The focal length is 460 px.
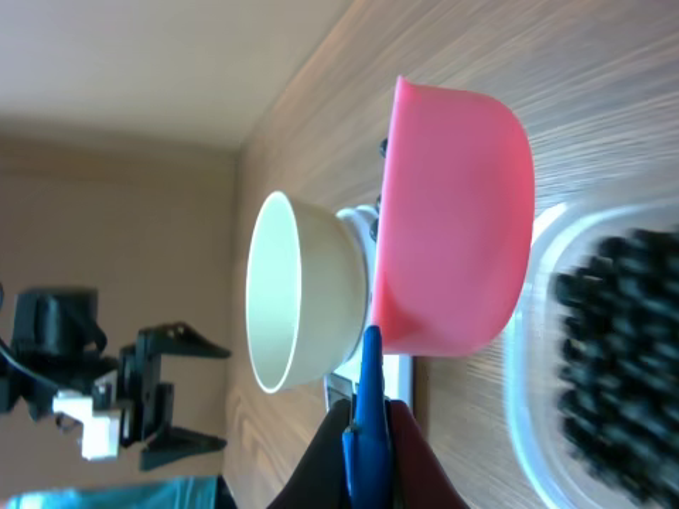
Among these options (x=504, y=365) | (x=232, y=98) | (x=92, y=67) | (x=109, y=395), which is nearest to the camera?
(x=504, y=365)

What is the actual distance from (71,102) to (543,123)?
0.897 meters

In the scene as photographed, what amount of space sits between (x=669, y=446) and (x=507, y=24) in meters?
0.257

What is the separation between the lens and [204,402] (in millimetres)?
1119

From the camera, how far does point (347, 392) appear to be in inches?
16.99

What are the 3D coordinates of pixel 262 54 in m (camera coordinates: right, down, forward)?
(-0.110, -0.289, 0.669)

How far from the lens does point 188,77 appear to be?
75.5 centimetres

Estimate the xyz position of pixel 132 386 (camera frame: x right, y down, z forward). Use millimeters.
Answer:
(-199, 128, 457)

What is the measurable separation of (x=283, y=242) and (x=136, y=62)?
0.455 metres

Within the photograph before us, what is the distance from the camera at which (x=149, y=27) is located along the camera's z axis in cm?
61.6

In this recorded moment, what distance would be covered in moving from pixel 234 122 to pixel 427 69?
65.3 centimetres

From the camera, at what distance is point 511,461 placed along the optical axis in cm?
26.6

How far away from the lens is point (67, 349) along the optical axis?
1.576ft

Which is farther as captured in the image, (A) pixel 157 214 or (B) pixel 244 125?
(A) pixel 157 214

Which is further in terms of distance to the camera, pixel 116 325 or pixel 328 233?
pixel 116 325

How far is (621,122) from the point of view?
210mm

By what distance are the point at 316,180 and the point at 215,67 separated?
10.72 inches

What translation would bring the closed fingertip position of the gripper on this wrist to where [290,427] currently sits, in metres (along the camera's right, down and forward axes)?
(-0.074, 0.212, 0.562)

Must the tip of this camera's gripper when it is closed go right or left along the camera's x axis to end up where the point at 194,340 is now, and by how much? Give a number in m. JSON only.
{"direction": "left", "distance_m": 0.154}

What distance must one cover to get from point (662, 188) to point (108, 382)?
1.562ft

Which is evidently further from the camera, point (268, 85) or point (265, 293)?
point (268, 85)

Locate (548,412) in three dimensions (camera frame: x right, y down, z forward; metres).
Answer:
(0.078, 0.059, 0.165)

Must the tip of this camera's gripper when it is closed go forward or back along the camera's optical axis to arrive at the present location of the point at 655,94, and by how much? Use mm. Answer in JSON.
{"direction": "forward", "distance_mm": 101}

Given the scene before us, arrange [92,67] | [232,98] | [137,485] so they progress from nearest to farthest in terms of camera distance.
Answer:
[92,67], [232,98], [137,485]

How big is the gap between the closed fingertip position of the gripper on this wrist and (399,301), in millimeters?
29

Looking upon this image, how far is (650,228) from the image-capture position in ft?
0.639

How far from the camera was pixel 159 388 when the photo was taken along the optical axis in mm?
487
